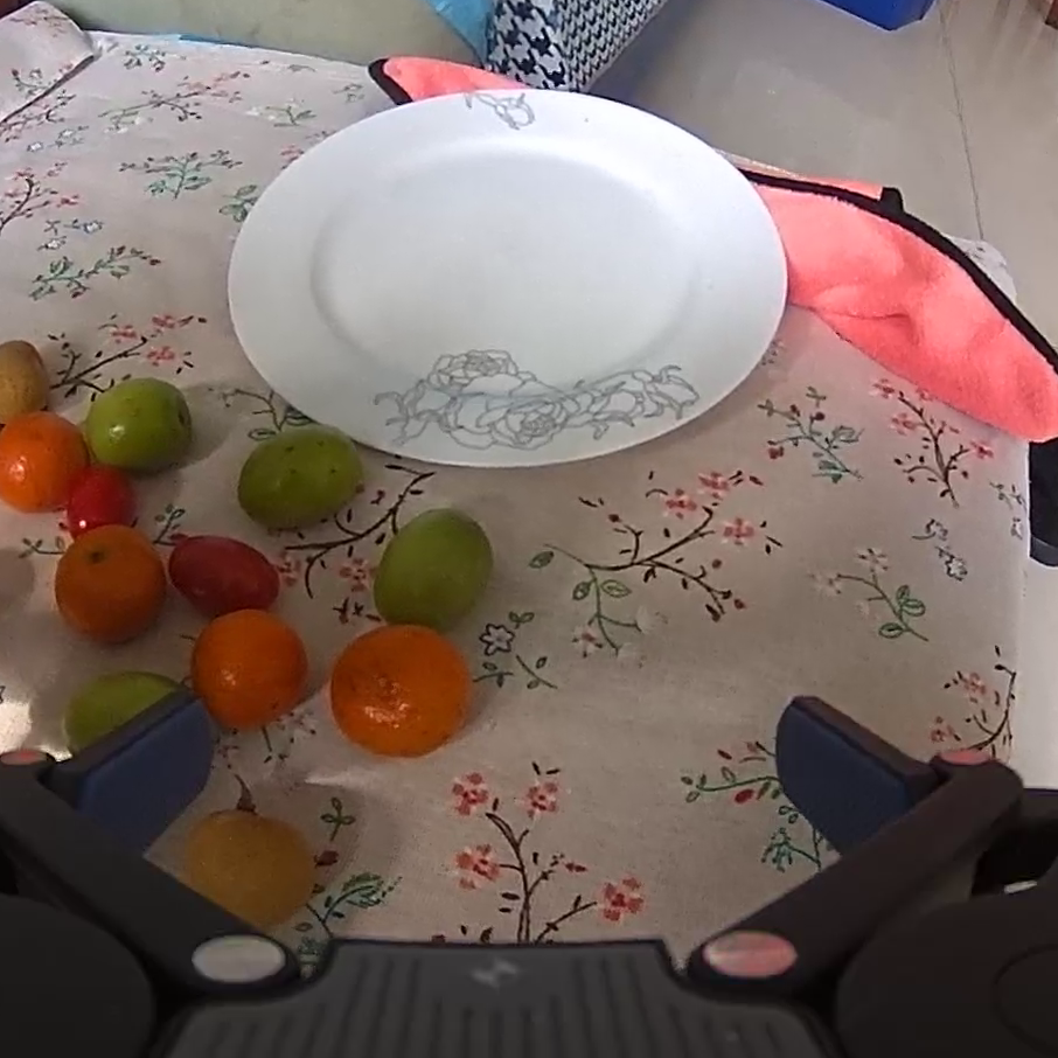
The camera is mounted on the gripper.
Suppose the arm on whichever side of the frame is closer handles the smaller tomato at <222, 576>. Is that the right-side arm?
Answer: No.
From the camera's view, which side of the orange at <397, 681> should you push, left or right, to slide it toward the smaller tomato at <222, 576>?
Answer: Right.
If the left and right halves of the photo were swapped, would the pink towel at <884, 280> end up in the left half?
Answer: Yes.
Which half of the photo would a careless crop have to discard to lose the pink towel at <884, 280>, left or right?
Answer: Right.
